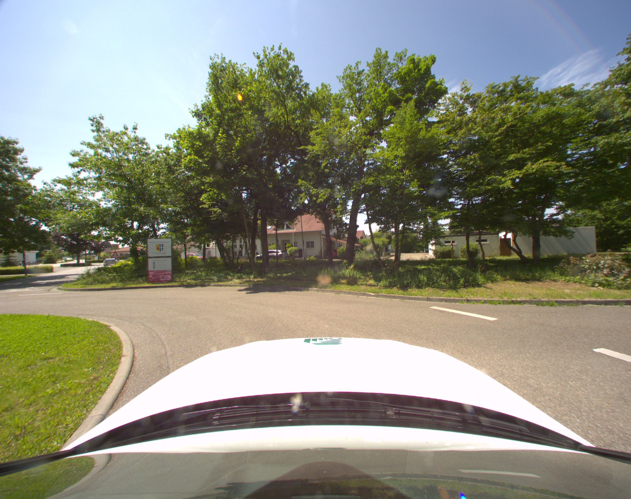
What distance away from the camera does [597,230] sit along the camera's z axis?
23167mm

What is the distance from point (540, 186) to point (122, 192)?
1156 inches

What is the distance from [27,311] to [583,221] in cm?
4039

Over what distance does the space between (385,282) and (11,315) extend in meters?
10.8

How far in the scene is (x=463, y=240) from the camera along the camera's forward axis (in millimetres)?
24441

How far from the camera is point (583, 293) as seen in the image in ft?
20.8

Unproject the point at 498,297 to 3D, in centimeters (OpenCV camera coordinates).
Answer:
(497, 134, 655)

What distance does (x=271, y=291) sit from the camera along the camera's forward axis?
9.81 m

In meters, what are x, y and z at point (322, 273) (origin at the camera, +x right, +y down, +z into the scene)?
(0.13, 1.28, 11.96)

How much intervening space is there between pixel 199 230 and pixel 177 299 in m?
10.4

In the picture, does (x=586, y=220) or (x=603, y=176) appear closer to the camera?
(x=603, y=176)

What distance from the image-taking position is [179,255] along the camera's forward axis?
17161 millimetres

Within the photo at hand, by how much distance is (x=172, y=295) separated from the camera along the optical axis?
945cm

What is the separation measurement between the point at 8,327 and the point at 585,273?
15376 mm

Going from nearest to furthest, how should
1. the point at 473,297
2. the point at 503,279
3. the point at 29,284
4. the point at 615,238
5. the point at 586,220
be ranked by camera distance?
the point at 473,297 < the point at 503,279 < the point at 29,284 < the point at 615,238 < the point at 586,220

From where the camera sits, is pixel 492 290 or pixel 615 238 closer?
pixel 492 290

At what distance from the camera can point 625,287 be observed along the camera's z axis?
6.74 m

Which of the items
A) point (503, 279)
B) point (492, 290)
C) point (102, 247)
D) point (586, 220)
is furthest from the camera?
point (102, 247)

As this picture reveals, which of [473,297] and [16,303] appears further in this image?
[16,303]

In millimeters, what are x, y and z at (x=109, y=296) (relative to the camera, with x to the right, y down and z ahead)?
(-8667, 1976, 9707)

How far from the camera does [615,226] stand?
22942 millimetres

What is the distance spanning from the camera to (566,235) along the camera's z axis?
1877cm

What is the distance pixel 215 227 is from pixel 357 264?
11086 millimetres
